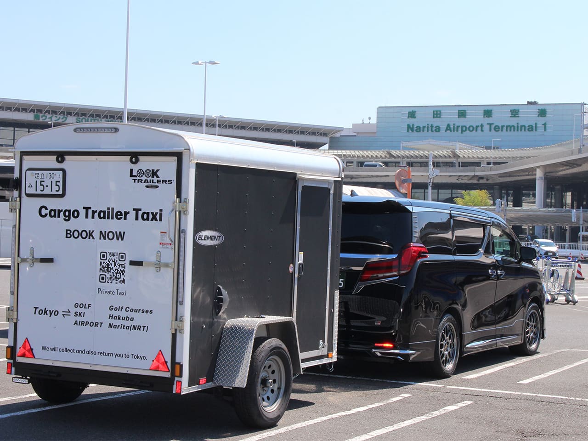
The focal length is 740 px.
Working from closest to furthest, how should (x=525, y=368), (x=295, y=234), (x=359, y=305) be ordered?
(x=295, y=234) < (x=359, y=305) < (x=525, y=368)

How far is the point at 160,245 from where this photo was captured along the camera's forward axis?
20.3ft

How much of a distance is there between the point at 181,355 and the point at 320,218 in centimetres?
237

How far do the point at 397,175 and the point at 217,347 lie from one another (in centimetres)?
1836

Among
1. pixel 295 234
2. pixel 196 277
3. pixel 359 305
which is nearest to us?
pixel 196 277

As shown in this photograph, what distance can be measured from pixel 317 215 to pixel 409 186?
16705 mm

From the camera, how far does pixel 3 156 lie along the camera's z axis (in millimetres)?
34000

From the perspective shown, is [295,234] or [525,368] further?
[525,368]

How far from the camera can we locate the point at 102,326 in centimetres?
638

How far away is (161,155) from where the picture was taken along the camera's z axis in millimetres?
6188

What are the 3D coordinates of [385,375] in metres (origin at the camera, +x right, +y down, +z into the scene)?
(1.19, 2.00, 9.66)

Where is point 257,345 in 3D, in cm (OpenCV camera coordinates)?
(-32, 112, 666)

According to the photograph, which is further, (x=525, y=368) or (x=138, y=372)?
(x=525, y=368)

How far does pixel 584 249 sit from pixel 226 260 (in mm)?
56829

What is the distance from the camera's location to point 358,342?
8.75 m

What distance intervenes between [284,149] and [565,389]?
4.61 meters

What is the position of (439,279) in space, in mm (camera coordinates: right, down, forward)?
(1770, 713, 9070)

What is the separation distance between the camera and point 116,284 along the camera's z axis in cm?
636

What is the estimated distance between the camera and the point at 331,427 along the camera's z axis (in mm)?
6816

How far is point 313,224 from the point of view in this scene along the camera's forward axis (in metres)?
7.64

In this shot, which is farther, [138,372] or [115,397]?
[115,397]

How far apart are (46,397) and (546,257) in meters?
19.6

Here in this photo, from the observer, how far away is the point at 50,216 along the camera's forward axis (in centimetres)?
662
